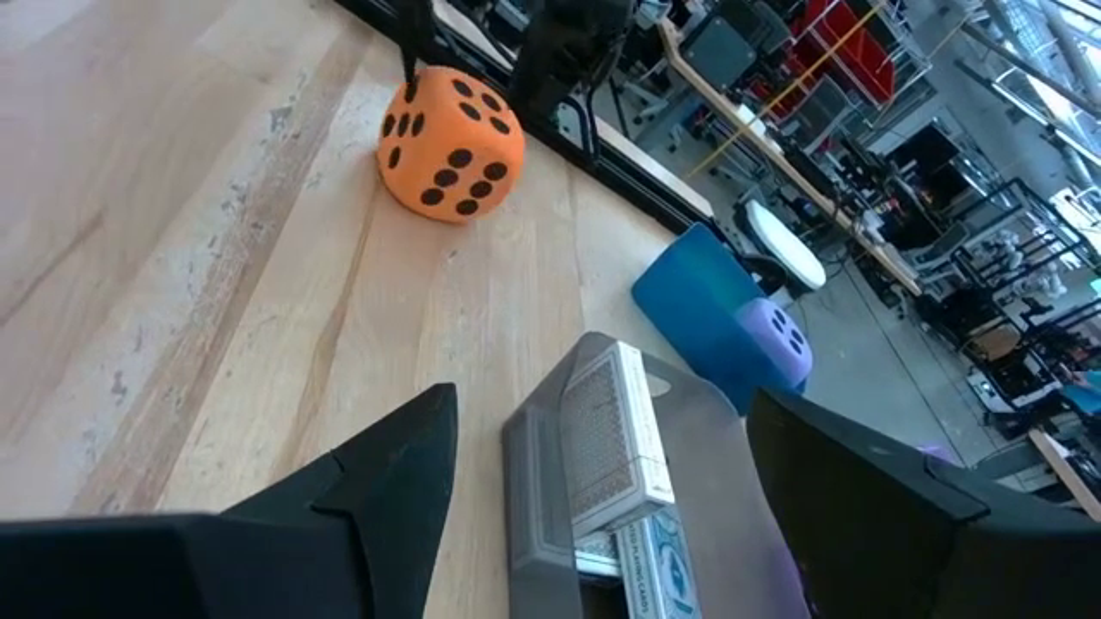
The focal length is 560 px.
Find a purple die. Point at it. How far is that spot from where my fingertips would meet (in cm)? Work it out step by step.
Where the fingertips would meet: at (607, 406), depth ≈ 10.9 cm
Purple die: at (766, 320), depth ≈ 49.6 cm
Forward = object depth - fingertip depth = 49.6 - 10.9 = 38.7 cm
Right of the fingertips ≈ 18.0 cm
Down from the fingertips ≈ -1.0 cm
Distance = √(forward² + right² + down²) = √(38.7² + 18.0² + (-1.0)²) = 42.7 cm
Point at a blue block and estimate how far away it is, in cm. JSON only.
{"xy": [694, 289], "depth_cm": 50.4}
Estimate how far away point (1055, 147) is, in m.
4.09
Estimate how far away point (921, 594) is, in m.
0.06
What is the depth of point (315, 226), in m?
0.34
